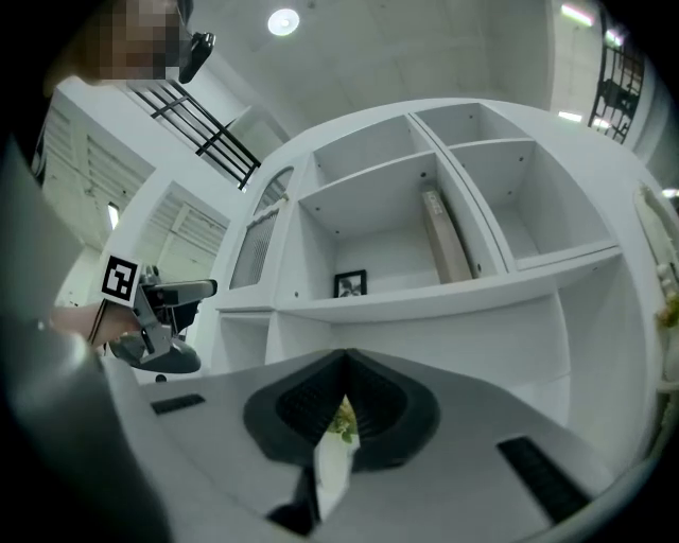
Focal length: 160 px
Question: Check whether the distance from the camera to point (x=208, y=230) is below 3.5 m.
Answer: yes

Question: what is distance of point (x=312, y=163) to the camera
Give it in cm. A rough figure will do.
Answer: 56 cm

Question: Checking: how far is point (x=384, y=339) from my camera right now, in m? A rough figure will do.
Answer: 0.42 m

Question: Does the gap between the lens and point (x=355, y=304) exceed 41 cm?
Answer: no

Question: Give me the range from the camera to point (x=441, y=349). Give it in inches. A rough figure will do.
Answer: 14 in

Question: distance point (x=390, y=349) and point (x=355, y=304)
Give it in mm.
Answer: 252 mm

